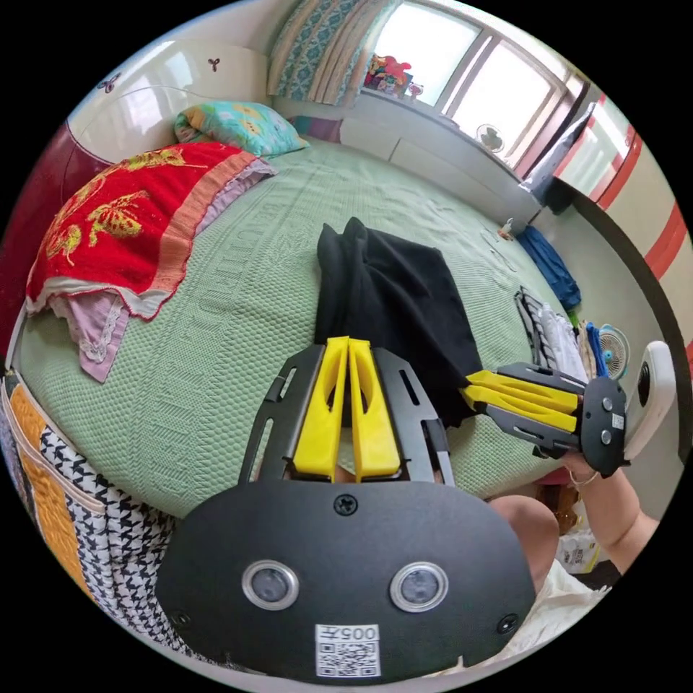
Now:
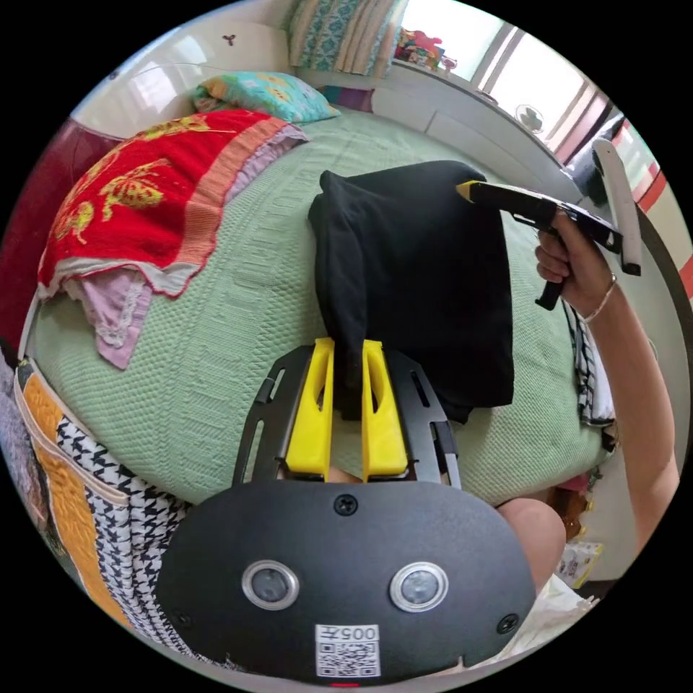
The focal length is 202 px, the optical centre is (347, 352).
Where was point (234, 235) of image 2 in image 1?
[201, 266]
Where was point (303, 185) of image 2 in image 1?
[265, 218]
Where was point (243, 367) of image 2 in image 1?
[205, 381]
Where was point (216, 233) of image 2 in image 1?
[186, 263]
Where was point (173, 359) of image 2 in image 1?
[146, 374]
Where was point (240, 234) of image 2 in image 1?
[207, 264]
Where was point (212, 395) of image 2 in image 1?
[178, 405]
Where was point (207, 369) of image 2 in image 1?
[174, 382]
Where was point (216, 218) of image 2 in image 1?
[187, 250]
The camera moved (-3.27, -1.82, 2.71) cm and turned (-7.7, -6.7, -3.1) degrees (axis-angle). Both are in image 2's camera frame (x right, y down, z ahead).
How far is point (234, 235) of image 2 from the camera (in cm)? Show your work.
In image 1: (201, 266)
Lens distortion: too large to triangulate
Estimated depth ~ 22.3 cm
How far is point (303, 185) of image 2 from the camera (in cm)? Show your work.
In image 1: (265, 218)
Lens distortion: too large to triangulate
Estimated depth ~ 29.1 cm
